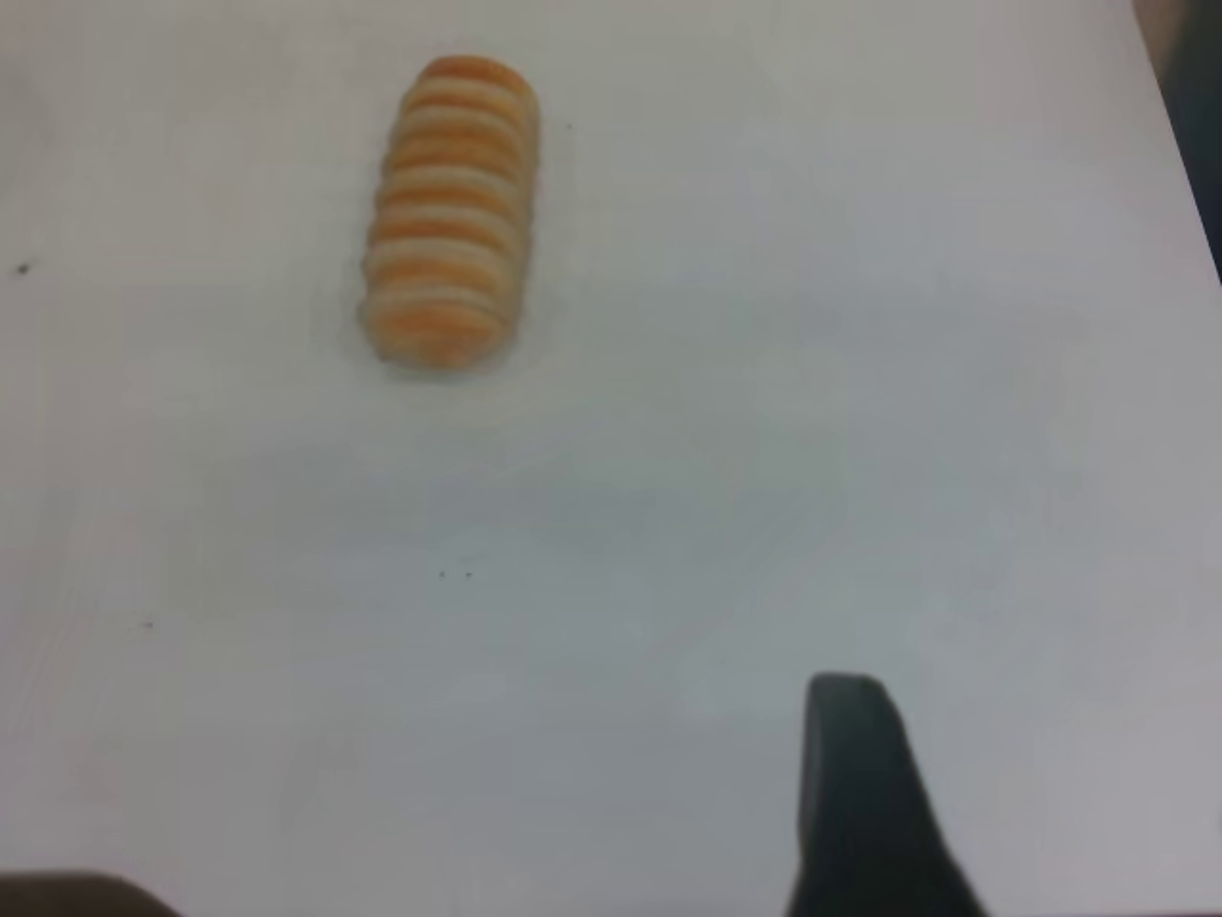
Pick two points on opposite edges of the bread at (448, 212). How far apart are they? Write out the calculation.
Actual size ≈ 6.3 cm
Opposite edges: (375, 202), (530, 225)
Size in pixels = √((530 - 375)² + (225 - 202)²) = 157 px
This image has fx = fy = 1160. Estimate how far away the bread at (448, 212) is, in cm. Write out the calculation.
Distance = focal length × actual size / size in pixels = 1160 × 6.3 / 157 = 46.5 cm
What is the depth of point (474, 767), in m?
0.41
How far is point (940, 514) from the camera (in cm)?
45.7
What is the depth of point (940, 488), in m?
0.46
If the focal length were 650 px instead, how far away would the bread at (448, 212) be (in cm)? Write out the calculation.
Distance = focal length × actual size / size in pixels = 650 × 6.3 / 157 = 26.1 cm
